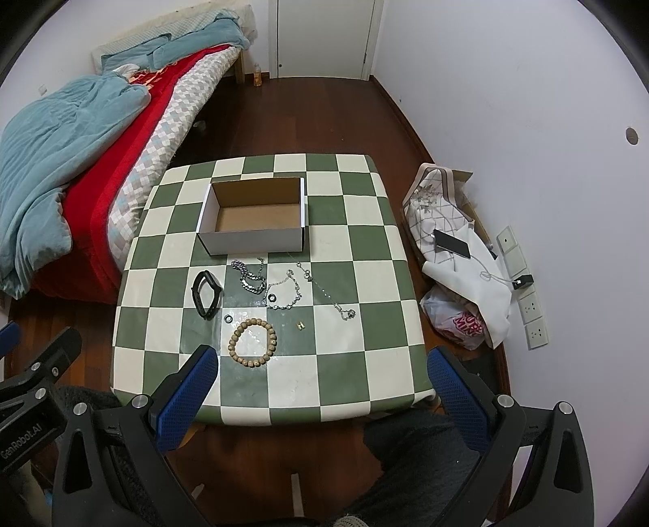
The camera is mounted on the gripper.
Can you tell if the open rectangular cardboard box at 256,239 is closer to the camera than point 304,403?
no
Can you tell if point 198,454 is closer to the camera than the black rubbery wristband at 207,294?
no
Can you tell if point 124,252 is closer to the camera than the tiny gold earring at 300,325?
no
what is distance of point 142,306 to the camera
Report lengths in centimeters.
The depth is 37.7 cm.
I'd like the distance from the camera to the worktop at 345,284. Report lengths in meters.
0.430 m from the camera.
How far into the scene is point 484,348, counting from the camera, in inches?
Its depth is about 32.6 in.
